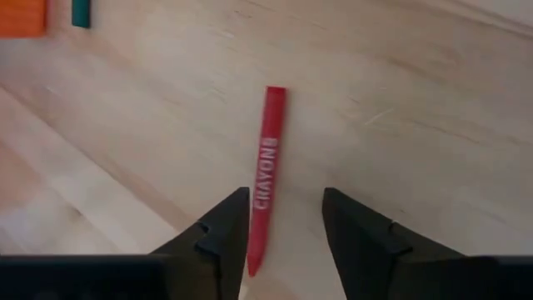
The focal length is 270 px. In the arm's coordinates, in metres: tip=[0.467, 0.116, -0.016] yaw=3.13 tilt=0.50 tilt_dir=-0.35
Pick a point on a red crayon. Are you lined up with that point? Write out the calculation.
Red crayon: at (266, 178)
Where the gripper would land: (291, 198)
Offset right in the image ≈ -0.003 m
Offset up in the image ≈ 0.012 m
Image right, in the arm's axes = (cos(yaw), sin(yaw)) = (cos(3.13), sin(3.13)) = (-1.000, 0.012)
Image up, in the arm's axes = (-sin(yaw), cos(yaw)) = (-0.012, -1.000)
Move = offset right × image right + offset up × image up = -0.003 × (-1.000, 0.012) + 0.012 × (-0.012, -1.000) = (0.003, -0.012) m
Goal = tip + move = (0.467, 0.116) + (0.003, -0.012) = (0.470, 0.104) m
Distance to move = √(0.003² + (-0.012)²) = 0.012 m
Lined up (within 0.02 m)? 0.012 < 0.02, so yes
